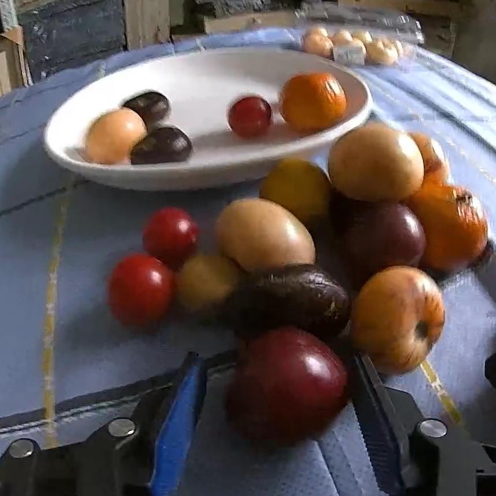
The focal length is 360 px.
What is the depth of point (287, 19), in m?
1.114
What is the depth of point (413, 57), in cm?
45.1
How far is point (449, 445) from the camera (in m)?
0.066
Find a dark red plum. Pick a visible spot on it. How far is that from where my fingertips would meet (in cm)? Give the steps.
Where the fingertips would meet: pixel (278, 362), depth: about 13.1 cm
Dark red plum: pixel (286, 385), depth: about 9.8 cm
Ahead = object depth - fingertip depth = 9.8 - 13.1 = -3.3 cm
Right of the fingertips: about 0.2 cm
Down from the fingertips: about -0.2 cm
Distance = sqrt(ahead^2 + right^2 + down^2) = sqrt((-3.3)^2 + 0.2^2 + (-0.2)^2) = 3.3 cm
